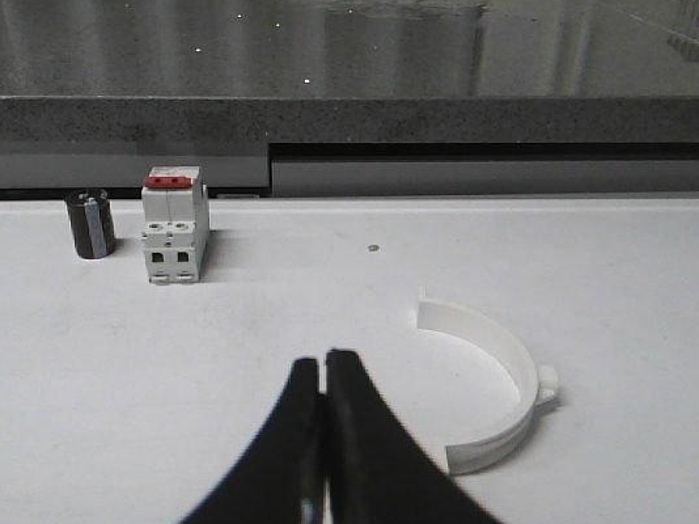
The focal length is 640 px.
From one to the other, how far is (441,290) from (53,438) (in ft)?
0.86

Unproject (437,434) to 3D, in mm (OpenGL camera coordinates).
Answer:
(46, -90, -347)

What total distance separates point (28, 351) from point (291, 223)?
22.5 centimetres

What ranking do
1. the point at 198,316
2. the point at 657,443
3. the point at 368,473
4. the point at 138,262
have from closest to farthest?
the point at 368,473 → the point at 657,443 → the point at 198,316 → the point at 138,262

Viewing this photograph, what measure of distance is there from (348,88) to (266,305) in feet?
0.69

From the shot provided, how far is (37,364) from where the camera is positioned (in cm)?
38.3

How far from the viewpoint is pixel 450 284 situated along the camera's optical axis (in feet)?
1.53

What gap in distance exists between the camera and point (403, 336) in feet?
1.36

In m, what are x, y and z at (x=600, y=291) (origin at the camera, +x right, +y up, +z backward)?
(0.175, -0.020, -0.464)

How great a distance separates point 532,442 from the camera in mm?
345

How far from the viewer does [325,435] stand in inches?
3.53

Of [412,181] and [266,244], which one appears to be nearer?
[266,244]

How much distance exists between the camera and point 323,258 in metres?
0.49

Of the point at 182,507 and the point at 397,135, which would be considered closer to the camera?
the point at 182,507

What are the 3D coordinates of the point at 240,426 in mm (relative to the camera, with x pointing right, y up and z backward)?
(-58, -87, -347)

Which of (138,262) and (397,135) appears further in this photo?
(397,135)

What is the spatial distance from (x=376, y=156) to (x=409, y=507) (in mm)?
515

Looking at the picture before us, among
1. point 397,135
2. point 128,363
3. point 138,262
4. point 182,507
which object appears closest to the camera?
point 182,507

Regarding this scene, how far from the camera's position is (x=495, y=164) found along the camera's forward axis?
0.58m

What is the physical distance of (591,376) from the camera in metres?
0.39

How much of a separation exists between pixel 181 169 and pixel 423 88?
0.715ft

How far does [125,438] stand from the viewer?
1.107ft

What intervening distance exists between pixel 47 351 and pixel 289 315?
15.2 cm
